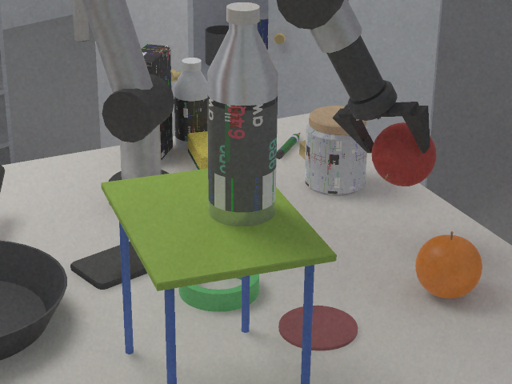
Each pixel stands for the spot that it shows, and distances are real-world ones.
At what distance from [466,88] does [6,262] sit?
9.783 ft

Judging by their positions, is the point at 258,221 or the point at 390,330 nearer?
the point at 258,221

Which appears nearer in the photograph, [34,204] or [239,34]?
[239,34]

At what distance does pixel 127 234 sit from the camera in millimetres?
1028

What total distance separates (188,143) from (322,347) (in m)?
0.583

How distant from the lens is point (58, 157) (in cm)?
168.4

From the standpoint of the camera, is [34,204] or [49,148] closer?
[34,204]

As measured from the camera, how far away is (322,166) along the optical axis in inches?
60.94

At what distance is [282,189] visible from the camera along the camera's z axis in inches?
62.44

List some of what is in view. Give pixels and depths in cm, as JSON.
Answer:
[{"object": "bottle", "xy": [242, 123], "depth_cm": 99.1}]

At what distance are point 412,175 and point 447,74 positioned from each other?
2926 millimetres

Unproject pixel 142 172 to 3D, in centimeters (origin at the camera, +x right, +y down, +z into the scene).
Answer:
(-15.6, -2.7, 149.2)

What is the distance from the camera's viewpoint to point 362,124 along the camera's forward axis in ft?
4.581

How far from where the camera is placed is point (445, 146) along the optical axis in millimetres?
3548

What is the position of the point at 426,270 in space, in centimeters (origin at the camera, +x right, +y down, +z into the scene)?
(20.2, 9.2, 127.9)

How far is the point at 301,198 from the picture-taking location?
1.557 metres

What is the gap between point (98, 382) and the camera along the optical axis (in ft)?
3.751

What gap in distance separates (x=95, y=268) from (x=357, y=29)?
0.435 metres
